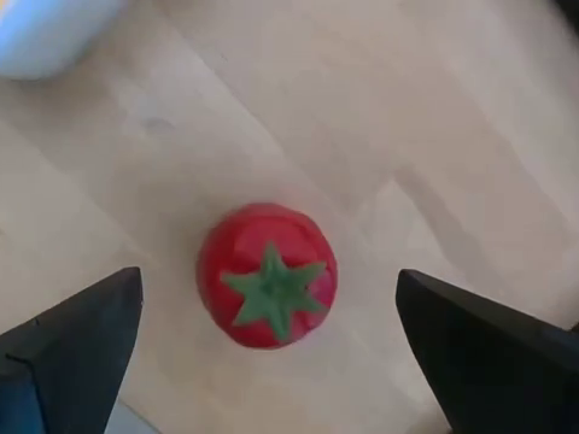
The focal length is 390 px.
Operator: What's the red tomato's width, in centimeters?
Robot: 6.2 centimeters
